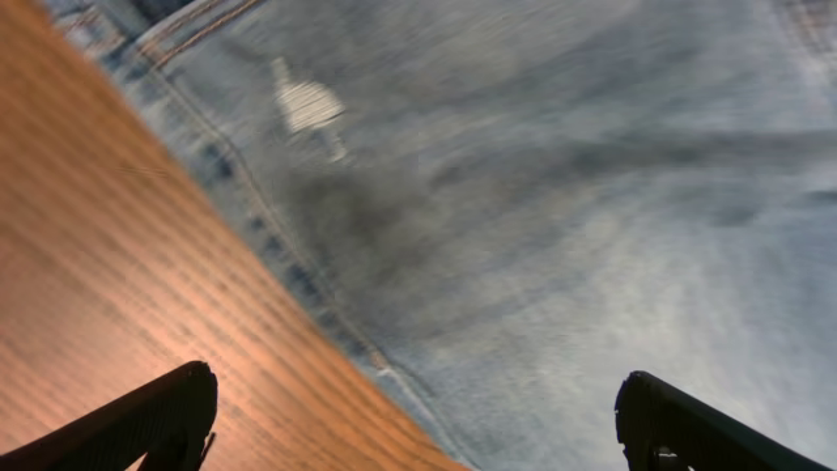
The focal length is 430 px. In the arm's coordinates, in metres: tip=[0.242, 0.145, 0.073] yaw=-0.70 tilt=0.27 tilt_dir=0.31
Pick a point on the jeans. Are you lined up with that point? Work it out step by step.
Jeans: pixel (521, 177)
Spot straight below the gripper: (388, 274)
Error right in the image ≈ 0.053 m
Error up in the image ≈ 0.039 m
Image right, in the arm's axes = (cos(yaw), sin(yaw)) = (cos(-0.70), sin(-0.70)) = (0.765, -0.644)
Image up, in the arm's axes = (-sin(yaw), cos(yaw)) = (0.644, 0.765)
Move = error right · image right + error up · image up = 0.053 · (0.765, -0.644) + 0.039 · (0.644, 0.765) = (0.066, -0.004) m
Target = tip + move = (0.242, 0.145) + (0.066, -0.004) = (0.308, 0.141) m
Distance to move = √(0.066² + (-0.004)²) = 0.066 m
Lined up (within 0.02 m)? 0.066 ≥ 0.02, so no
